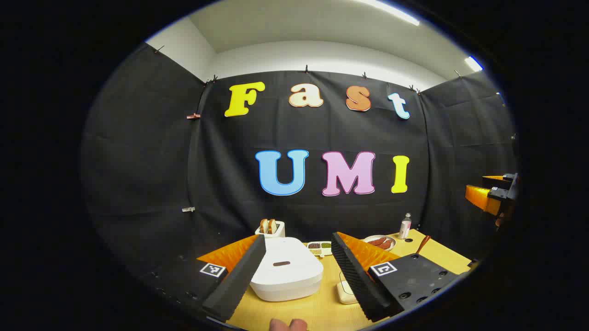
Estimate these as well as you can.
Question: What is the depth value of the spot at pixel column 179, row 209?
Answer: 27.2 in

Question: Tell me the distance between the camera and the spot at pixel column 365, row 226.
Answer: 31.0 in

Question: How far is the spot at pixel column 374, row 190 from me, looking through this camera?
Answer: 31.7 in

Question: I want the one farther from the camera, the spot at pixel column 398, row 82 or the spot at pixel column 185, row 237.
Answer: the spot at pixel column 398, row 82

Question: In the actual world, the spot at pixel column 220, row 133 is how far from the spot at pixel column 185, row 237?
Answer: 33.7 in

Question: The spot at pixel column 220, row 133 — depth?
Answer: 35.5 in

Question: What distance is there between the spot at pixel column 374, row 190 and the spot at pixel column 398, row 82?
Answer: 48.1 in

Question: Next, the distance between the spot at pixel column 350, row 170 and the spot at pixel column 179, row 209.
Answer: 43.9 in

